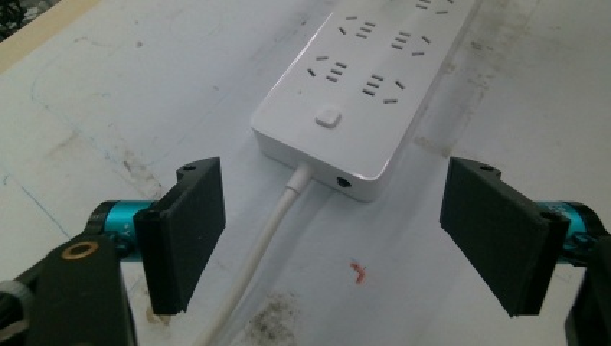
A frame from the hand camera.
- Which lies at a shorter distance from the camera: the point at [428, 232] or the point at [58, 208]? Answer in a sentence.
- Out of the point at [428, 232] and the point at [58, 208], closest to the camera is the point at [428, 232].
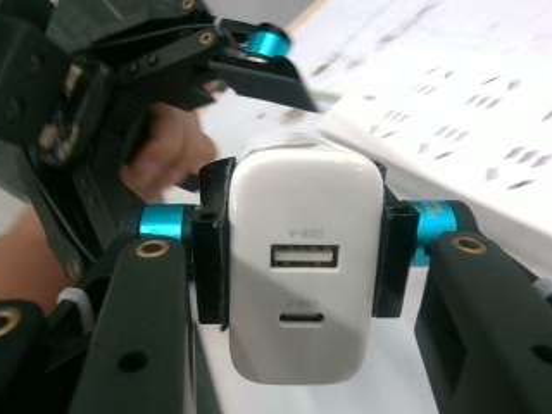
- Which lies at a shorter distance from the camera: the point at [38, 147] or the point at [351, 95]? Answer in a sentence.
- Out of the point at [38, 147] and the point at [351, 95], closest to the camera is the point at [38, 147].
